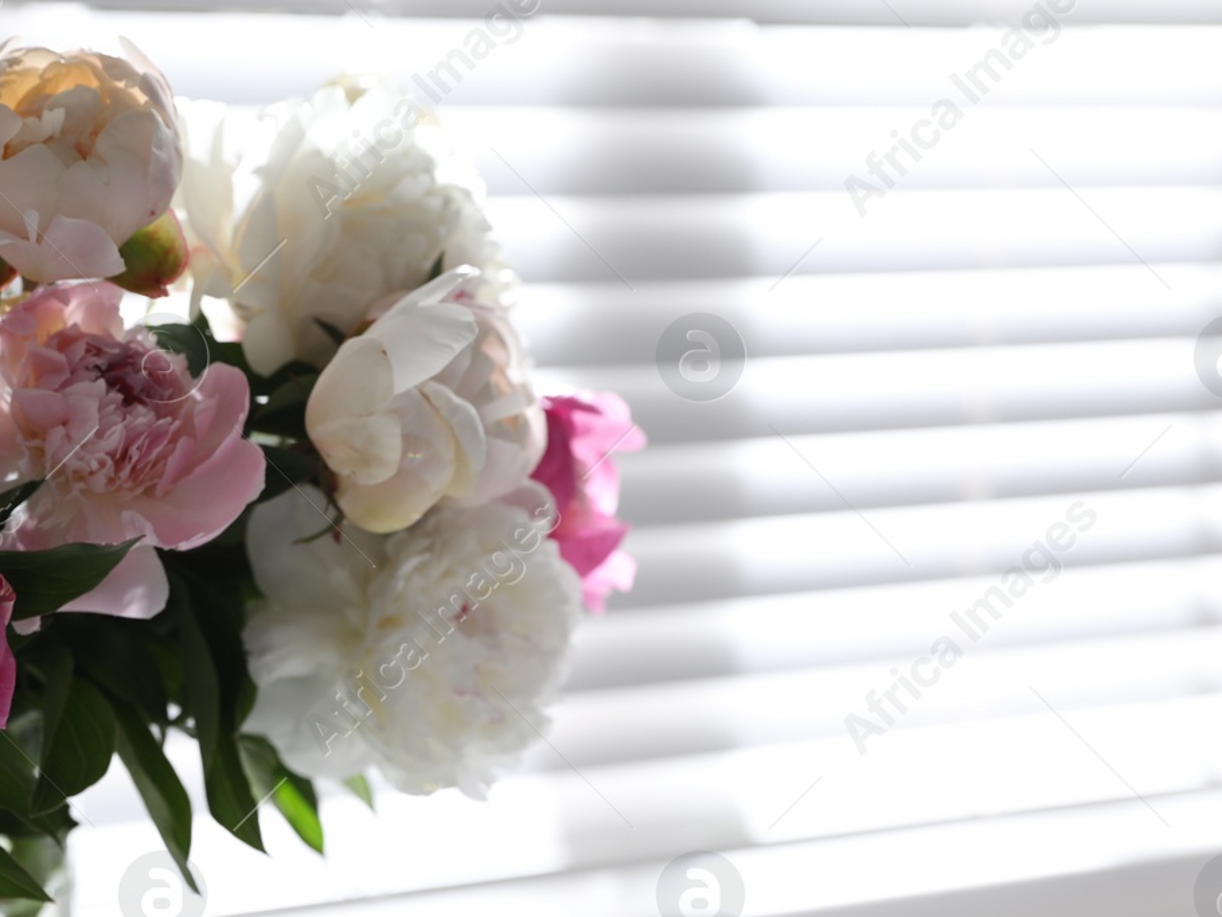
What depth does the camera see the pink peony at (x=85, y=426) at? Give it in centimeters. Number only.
82.8
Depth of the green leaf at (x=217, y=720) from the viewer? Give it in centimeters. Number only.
92.4
